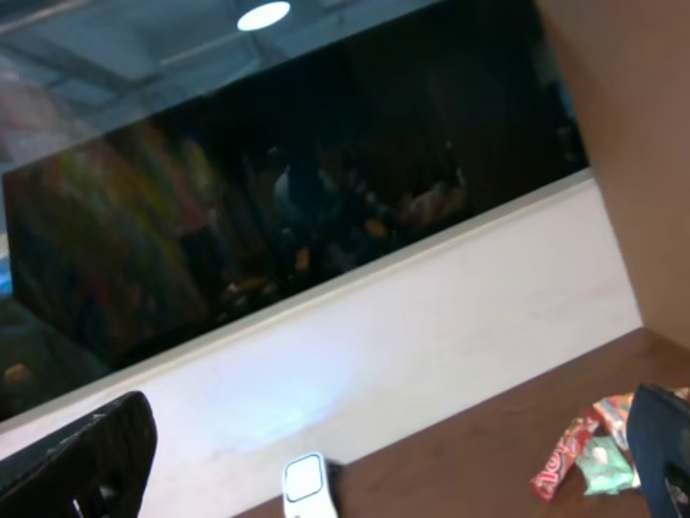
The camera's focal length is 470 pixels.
distance from camera to the spot at pixel (x=628, y=374) ... 0.868 metres
distance from camera to the spot at pixel (x=247, y=26) ... 0.872 metres
distance from camera to the spot at pixel (x=266, y=38) ... 0.878 metres
distance from camera to the spot at pixel (x=536, y=222) ... 0.924 metres
distance from camera to the spot at pixel (x=684, y=215) ... 0.713 metres
